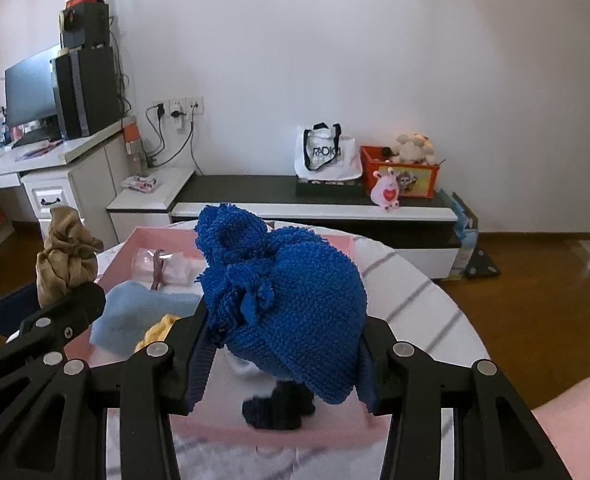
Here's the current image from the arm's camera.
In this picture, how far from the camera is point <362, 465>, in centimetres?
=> About 19.6cm
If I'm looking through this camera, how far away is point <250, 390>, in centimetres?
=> About 25.9cm
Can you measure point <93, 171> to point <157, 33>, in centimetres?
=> About 79.2cm
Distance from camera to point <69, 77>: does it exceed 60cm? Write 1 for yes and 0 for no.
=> 1
